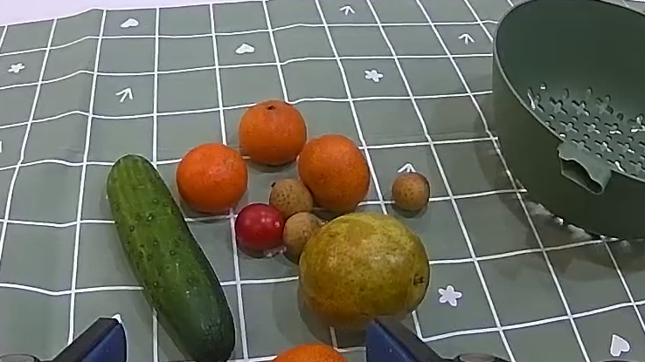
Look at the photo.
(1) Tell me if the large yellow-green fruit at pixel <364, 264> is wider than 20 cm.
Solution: No
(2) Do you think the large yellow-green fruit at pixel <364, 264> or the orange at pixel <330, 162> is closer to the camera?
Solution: The large yellow-green fruit
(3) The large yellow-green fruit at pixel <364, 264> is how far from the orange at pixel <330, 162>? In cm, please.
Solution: 8.9 cm
